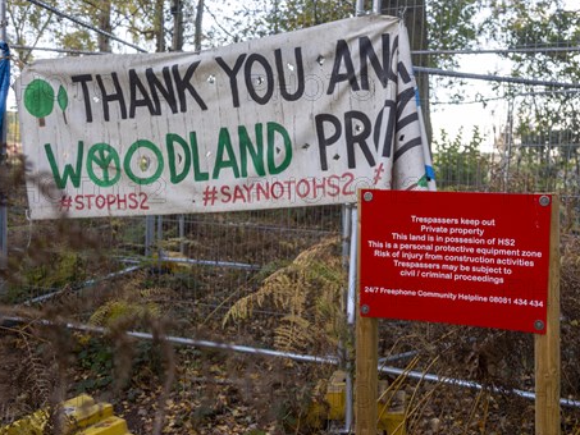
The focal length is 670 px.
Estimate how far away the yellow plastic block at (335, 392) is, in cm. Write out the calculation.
Opposite edges: (335, 371), (335, 420)
Real span: about 28.0 cm
Apparent span = 420 - 371 = 49 px
Distance from the camera = focal length * real span / apparent span = 670 * 28.0 / 49 = 382.9 cm
